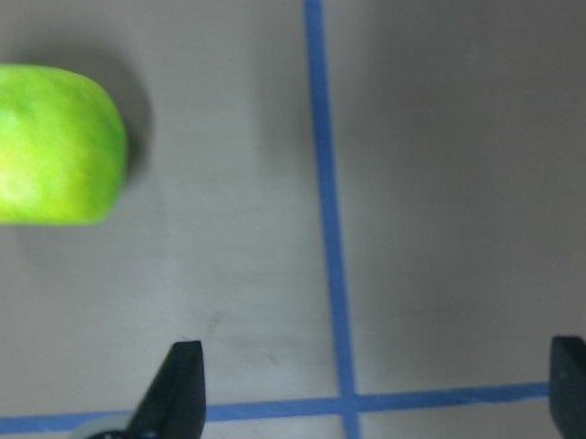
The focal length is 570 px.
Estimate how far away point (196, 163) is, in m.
0.30
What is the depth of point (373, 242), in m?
0.31
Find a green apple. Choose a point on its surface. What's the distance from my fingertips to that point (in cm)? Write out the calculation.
Where the fingertips would meet: at (373, 350), depth ≈ 16.0 cm
Green apple: at (30, 137), depth ≈ 23.0 cm
Forward = object depth - fingertip depth = 23.0 - 16.0 = 7.0 cm
Right of the fingertips ≈ -13.3 cm
Down from the fingertips ≈ -6.1 cm
Distance = √(forward² + right² + down²) = √(7.0² + (-13.3)² + (-6.1)²) = 16.2 cm
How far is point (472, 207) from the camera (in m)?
0.31
